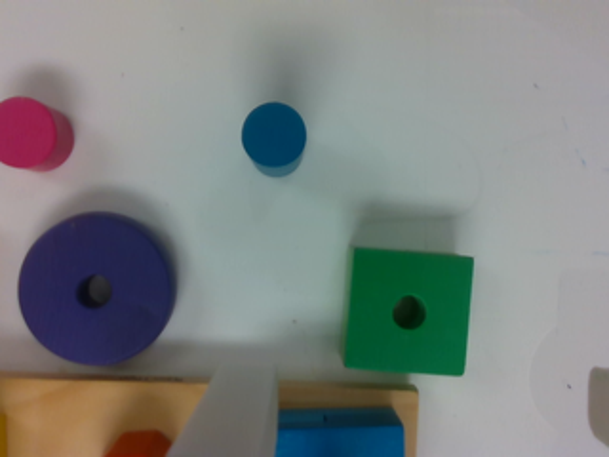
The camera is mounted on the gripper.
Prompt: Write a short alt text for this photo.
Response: Colourful blocks and pegs lie on a pale surface beside a wooden board.

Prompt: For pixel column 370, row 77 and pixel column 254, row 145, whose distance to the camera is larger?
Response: Pixel column 370, row 77

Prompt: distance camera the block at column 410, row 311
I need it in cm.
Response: 31.5 cm

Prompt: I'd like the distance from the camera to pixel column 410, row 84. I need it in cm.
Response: 31.9 cm

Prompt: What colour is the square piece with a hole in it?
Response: The square piece with a hole is green.

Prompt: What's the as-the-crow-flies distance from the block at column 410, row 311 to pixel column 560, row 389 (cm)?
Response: 9.5 cm

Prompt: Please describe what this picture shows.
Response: A view from above shows a pink cylinder, a blue cylinder, a purple disc and a green square block on a pale surface, with part of a wooden board holding more coloured pieces at the bottom.

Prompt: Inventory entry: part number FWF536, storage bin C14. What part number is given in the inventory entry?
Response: FWF536

